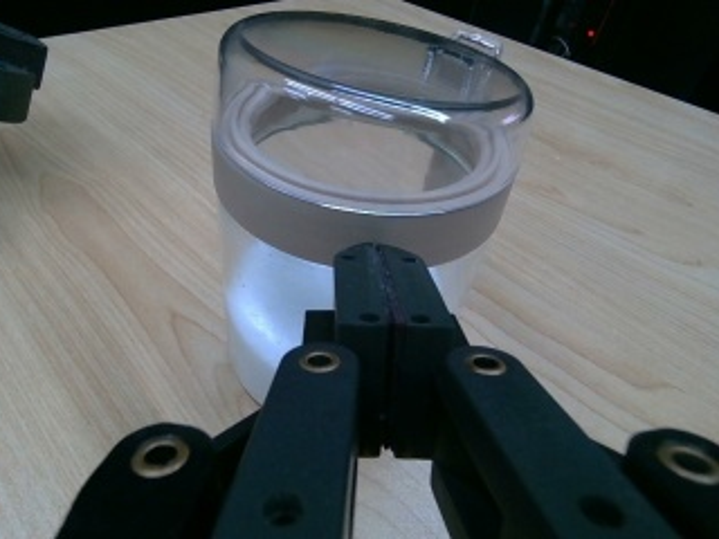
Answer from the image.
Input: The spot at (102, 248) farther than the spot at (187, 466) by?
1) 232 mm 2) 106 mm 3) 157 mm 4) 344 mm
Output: 3)
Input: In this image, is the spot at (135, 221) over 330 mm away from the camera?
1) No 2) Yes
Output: 1)
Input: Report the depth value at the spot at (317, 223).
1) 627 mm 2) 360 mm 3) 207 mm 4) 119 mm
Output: 4)
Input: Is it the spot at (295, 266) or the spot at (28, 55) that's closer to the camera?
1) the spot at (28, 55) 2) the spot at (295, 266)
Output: 2)
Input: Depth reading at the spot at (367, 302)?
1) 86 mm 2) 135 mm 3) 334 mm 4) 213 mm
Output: 1)
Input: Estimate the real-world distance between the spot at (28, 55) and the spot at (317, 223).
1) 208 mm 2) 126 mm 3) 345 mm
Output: 1)
